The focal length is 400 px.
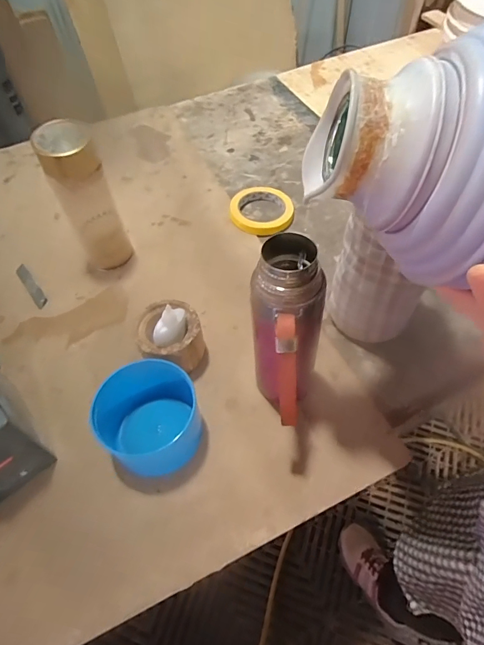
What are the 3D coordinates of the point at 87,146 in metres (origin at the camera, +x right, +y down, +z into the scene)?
(-0.183, -0.208, 0.467)

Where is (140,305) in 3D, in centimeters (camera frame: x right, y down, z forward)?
(-14.4, -2.4, 56.3)

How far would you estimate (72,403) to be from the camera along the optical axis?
0.489 metres

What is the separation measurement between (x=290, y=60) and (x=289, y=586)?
7.010 ft

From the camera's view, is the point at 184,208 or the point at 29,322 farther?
the point at 184,208

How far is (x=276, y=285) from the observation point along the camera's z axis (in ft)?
1.058

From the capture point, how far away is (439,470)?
112.0 cm

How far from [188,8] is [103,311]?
162.6 cm

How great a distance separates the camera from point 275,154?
2.484 ft

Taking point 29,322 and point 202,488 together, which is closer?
point 202,488

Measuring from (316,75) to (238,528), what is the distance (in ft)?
2.987

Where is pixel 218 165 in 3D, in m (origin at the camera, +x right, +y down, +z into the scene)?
(-0.044, -0.294, 0.741)

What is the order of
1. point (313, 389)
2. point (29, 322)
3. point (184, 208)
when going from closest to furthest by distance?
point (313, 389) < point (29, 322) < point (184, 208)

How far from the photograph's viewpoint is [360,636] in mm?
910

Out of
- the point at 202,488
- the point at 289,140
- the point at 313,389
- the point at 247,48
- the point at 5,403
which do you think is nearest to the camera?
the point at 5,403

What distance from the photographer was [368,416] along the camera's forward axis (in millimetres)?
457

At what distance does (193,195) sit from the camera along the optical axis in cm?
69.2

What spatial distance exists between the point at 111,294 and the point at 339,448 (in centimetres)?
37.6

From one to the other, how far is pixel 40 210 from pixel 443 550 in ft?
2.541

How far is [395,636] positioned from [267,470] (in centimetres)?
80.6

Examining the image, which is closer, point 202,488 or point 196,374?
point 202,488

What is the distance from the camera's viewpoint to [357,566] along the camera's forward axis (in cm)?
96.6

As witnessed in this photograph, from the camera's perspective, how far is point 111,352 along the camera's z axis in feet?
1.719
